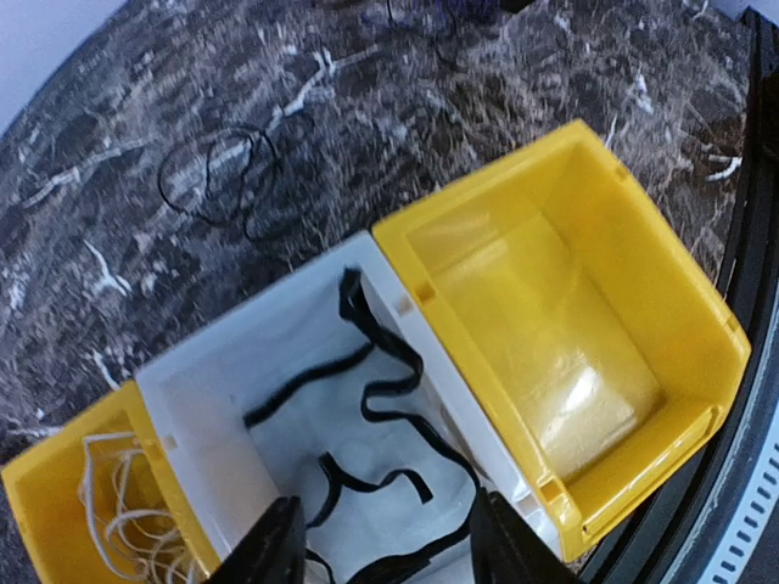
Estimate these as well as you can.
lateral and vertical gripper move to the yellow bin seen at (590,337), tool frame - Right: 0.119 meters; down: 0.025 meters
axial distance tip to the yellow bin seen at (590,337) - 0.128 meters
